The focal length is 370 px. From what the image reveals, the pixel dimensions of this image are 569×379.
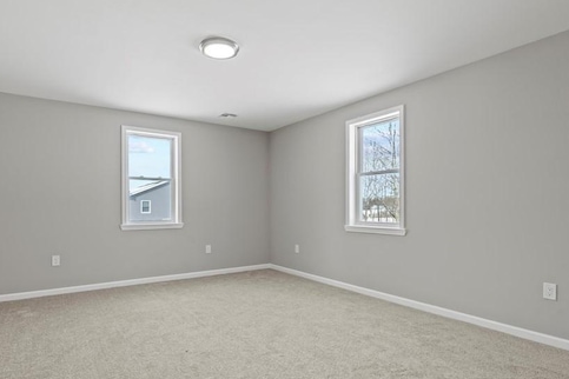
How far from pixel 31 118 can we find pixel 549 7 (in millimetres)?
4977

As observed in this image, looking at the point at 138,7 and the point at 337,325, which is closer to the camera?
the point at 138,7

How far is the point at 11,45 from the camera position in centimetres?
291

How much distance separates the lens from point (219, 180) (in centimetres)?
571

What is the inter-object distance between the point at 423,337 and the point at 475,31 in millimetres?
2378

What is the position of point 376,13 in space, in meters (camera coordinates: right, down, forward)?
(0.62, -1.19, 2.61)

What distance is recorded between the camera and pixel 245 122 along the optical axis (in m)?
5.66

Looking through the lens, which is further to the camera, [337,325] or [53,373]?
[337,325]

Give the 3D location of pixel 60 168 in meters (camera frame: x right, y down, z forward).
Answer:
(-2.72, -0.25, 4.37)

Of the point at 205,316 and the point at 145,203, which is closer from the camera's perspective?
the point at 205,316

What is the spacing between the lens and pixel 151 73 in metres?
3.58

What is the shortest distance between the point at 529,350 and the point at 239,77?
3356 mm

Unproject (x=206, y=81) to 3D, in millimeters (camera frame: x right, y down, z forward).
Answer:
(-814, -1113, 3850)

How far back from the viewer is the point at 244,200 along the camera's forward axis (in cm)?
595

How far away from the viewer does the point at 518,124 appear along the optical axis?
3.12m

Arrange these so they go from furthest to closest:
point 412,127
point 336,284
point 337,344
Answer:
point 336,284, point 412,127, point 337,344

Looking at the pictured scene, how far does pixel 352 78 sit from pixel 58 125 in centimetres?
348

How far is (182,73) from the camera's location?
3.60m

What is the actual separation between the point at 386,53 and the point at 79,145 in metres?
3.70

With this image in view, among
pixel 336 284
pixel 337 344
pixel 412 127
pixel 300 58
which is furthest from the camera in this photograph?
pixel 336 284

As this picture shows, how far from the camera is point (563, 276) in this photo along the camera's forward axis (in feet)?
9.29

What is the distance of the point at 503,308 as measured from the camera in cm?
315

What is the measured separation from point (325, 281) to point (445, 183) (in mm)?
2108
